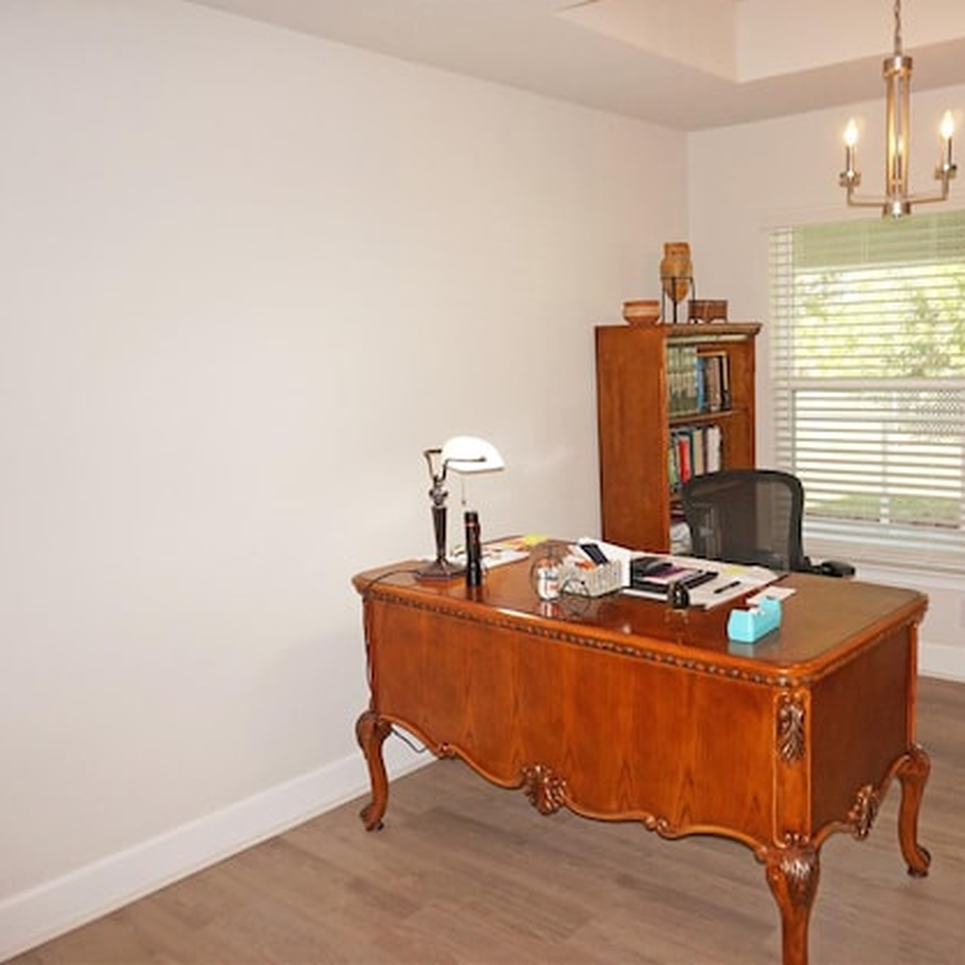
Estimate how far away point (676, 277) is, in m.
4.438
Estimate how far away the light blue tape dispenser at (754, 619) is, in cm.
229.5
